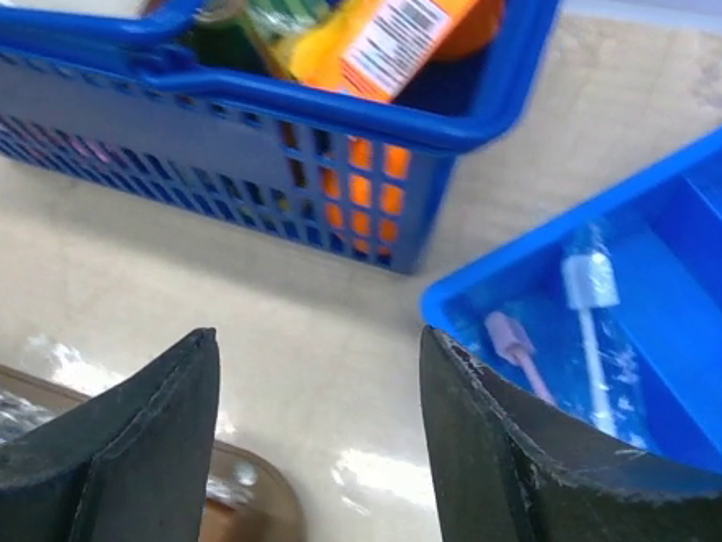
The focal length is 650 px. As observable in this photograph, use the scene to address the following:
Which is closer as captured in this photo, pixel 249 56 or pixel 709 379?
pixel 249 56

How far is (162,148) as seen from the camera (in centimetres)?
33.7

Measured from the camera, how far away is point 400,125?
0.718 feet

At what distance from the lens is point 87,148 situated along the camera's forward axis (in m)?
0.380

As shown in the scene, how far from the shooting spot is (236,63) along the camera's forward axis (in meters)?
0.322

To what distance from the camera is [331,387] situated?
0.394 meters

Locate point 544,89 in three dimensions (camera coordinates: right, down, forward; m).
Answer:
(0.132, -0.132, 0.472)

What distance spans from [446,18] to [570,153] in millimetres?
168

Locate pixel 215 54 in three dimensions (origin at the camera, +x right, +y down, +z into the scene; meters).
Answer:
(-0.073, -0.108, 0.316)

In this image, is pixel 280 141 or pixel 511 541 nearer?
pixel 511 541

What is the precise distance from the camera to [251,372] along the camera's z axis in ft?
1.311

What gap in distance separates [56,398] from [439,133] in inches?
10.13

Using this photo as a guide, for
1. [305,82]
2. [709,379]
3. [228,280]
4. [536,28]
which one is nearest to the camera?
[536,28]

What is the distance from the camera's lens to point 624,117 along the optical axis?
0.459m

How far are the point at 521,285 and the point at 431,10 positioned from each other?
15.9cm

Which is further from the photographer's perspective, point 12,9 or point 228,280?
point 228,280

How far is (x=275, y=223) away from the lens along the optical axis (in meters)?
0.395

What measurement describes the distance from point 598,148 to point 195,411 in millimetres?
400

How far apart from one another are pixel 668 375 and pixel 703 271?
0.066 m

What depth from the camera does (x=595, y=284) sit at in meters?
0.325

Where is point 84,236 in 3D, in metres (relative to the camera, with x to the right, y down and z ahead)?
(-0.196, -0.024, 0.443)

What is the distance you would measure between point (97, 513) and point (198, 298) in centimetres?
36.1

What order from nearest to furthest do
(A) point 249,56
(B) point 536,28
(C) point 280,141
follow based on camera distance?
(B) point 536,28 → (C) point 280,141 → (A) point 249,56
